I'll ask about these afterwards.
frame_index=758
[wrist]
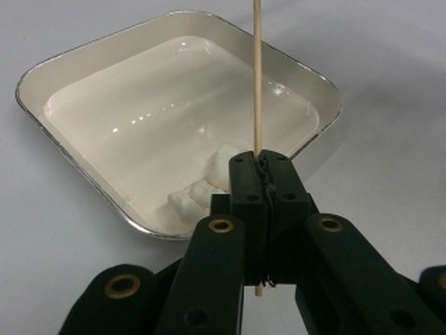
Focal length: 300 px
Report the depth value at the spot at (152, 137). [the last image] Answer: Roughly 17.8 centimeters.
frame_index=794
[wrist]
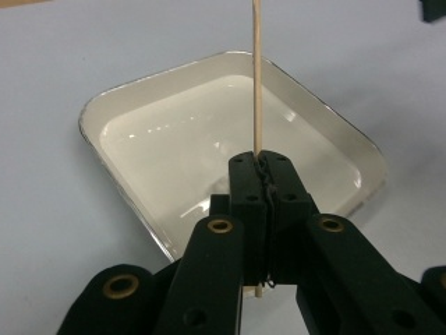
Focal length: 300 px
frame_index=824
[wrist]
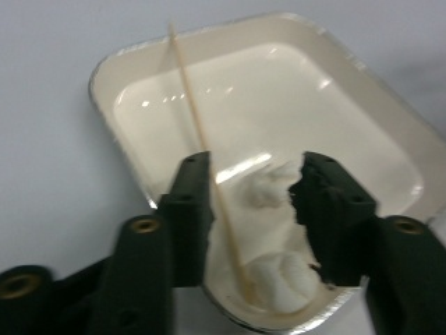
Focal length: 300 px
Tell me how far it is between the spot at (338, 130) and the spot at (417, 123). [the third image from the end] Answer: Roughly 6.1 centimeters.
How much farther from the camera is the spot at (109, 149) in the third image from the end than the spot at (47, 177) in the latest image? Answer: 3.7 centimeters.
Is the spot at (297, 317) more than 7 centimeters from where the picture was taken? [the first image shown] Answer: Yes.
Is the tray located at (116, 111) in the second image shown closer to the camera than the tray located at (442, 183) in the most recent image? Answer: No.
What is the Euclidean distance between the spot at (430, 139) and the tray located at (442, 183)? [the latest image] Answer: Roughly 2.5 centimeters.
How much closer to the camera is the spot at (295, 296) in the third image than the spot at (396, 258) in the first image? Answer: 3.8 centimeters.
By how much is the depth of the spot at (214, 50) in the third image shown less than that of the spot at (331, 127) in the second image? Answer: 2.8 centimeters.
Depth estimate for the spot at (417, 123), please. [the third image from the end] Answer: Roughly 20.5 centimeters.
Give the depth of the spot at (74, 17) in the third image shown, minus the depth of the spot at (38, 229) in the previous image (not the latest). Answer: 3.8 centimeters.
